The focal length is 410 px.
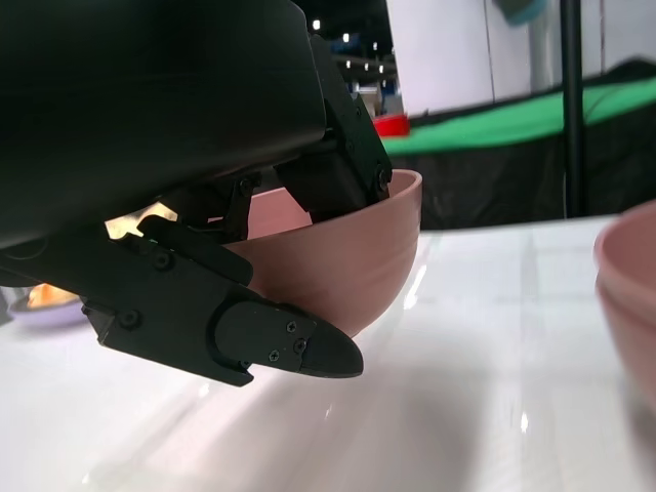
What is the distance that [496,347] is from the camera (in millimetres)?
220

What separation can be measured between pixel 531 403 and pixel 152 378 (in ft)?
0.739

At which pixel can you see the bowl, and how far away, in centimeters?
[355, 257], 12.5 centimeters

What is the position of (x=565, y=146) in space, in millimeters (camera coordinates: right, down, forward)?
(344, -149, 599)

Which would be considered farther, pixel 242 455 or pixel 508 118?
pixel 508 118

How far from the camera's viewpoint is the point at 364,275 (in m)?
0.129

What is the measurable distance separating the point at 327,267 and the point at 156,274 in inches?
2.05

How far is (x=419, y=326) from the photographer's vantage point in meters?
0.263

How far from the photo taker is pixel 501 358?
0.211m

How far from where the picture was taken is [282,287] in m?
0.122

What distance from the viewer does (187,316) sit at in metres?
0.088

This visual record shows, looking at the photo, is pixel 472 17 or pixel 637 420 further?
pixel 472 17

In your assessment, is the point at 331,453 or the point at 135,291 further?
the point at 331,453

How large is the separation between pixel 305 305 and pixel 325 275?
1.2cm

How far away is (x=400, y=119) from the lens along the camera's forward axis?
75.6 centimetres

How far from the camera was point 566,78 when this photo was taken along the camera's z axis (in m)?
0.573

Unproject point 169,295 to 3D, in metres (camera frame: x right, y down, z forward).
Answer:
(-0.034, 0.010, 0.085)

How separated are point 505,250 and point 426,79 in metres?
1.722
